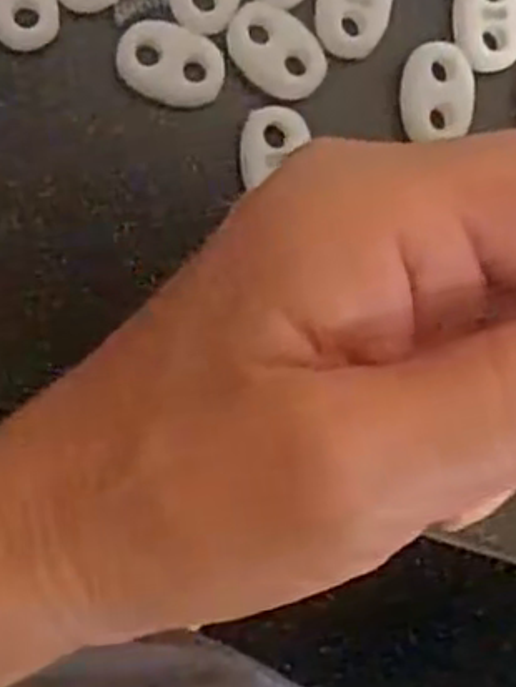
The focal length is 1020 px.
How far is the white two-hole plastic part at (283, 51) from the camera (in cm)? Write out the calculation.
Edge pixels: (233, 16), (316, 89)
Real span ~ 2.3 cm
Span in the image = sqrt((316 - 233)**2 + (89 - 16)**2) = 111 px
Depth = focal length * real span / span in the image = 1020 * 2.3 / 111 = 21.1 cm
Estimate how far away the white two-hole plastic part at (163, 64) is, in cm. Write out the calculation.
Edge pixels: (115, 64), (224, 64)
Real span ~ 2.3 cm
Span in the image = 224 - 115 = 109 px
Depth = focal length * real span / span in the image = 1020 * 2.3 / 109 = 21.5 cm
